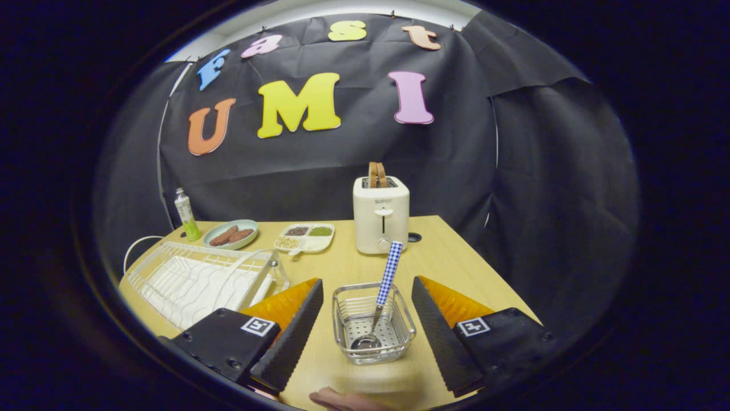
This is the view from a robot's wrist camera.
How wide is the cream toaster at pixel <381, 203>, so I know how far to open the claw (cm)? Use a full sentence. Width-wise, the cream toaster at pixel <381, 203> comes in at 11.1 cm.
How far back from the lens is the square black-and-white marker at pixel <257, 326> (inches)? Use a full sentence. From the lens, the square black-and-white marker at pixel <257, 326> is about 2.3 in away.
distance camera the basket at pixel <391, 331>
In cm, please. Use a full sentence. The estimated depth of the basket at pixel <391, 331> from the camera is 20.1 cm.
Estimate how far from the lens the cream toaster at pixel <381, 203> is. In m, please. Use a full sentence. The distance from the camera to the cream toaster at pixel <381, 203> is 0.350 m.
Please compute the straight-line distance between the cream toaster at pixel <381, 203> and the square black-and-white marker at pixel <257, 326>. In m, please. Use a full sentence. The square black-and-white marker at pixel <257, 326> lies at a distance from the cream toaster at pixel <381, 203> of about 0.312 m.
